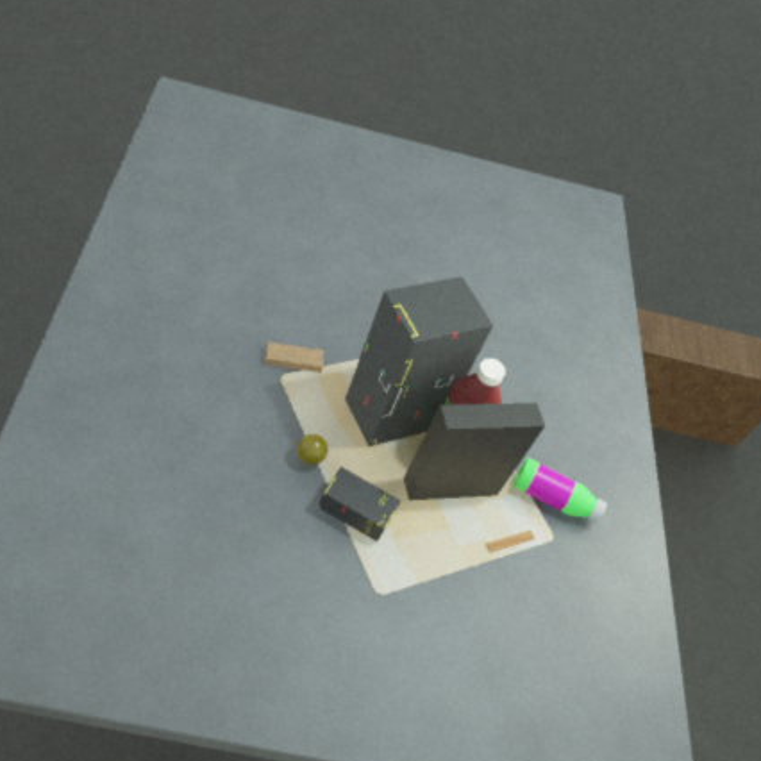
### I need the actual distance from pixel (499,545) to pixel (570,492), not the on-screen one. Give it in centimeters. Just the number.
11.9

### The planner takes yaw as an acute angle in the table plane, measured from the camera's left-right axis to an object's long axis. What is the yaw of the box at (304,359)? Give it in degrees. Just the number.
0

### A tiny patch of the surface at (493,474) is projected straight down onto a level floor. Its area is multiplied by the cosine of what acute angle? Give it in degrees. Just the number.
90

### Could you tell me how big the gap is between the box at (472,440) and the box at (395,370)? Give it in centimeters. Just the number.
5.6

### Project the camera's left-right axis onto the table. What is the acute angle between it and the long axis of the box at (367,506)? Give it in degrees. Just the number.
26

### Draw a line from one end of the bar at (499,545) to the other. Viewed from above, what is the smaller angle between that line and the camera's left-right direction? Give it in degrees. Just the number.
24

